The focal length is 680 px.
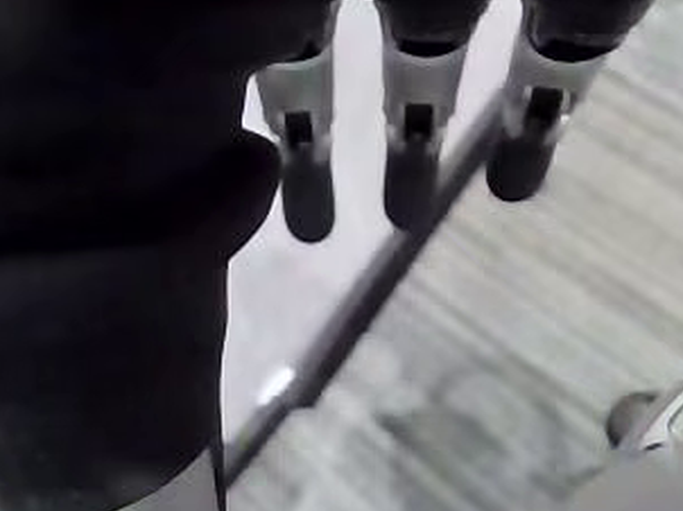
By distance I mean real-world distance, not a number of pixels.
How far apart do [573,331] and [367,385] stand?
19.8cm

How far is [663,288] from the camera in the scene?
558 millimetres

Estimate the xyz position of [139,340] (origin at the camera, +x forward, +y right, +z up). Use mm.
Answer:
(66, -19, -8)

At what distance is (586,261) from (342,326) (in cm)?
23.3

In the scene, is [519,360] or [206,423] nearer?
[206,423]

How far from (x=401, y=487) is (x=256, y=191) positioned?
0.58 meters

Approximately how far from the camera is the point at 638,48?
619 millimetres

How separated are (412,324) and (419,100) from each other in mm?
504

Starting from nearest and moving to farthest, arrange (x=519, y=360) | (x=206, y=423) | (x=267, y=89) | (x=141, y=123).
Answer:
(x=141, y=123) < (x=206, y=423) < (x=267, y=89) < (x=519, y=360)

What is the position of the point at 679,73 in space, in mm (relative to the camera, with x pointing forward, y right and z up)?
(597, 301, 162)

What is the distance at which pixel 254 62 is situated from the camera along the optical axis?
0.06 metres

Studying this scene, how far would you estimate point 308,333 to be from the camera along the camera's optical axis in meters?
0.62

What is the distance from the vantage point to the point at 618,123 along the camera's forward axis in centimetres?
61.0

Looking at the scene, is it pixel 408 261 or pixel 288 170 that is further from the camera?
pixel 408 261

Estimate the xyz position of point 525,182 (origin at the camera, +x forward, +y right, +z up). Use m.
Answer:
(0.180, 0.049, 0.020)

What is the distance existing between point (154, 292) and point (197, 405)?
20mm

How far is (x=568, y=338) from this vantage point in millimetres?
580

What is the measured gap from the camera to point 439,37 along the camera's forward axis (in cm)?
9.3

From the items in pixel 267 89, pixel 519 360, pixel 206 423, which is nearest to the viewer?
pixel 206 423

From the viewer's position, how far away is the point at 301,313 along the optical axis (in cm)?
59.5

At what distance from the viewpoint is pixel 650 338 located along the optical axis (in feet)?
1.81

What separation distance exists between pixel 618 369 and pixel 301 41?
1.819 ft
